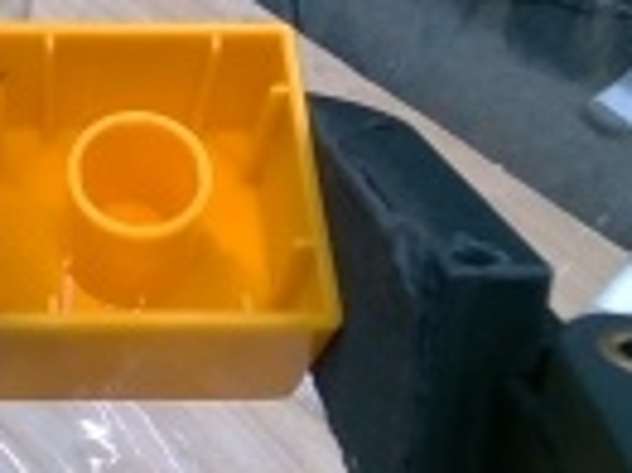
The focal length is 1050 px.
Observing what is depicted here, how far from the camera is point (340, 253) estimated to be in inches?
3.56

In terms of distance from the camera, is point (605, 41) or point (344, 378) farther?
point (605, 41)

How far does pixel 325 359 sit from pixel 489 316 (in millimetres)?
21

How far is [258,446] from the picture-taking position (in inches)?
13.55

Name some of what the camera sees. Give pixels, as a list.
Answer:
- orange block (142, 209)

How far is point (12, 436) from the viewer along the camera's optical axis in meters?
0.315

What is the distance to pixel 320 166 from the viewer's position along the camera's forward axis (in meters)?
0.095

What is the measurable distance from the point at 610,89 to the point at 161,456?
6.69 inches

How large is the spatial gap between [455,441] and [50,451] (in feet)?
0.844

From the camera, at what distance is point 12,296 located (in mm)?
93

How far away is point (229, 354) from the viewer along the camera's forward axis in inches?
3.64

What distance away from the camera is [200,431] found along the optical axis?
0.340 m

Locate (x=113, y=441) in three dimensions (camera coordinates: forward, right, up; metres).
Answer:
(0.326, -0.062, -0.063)

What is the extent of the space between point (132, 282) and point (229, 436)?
0.833 feet

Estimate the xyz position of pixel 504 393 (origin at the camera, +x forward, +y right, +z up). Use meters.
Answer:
(0.079, 0.012, -0.010)

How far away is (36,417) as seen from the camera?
0.322m
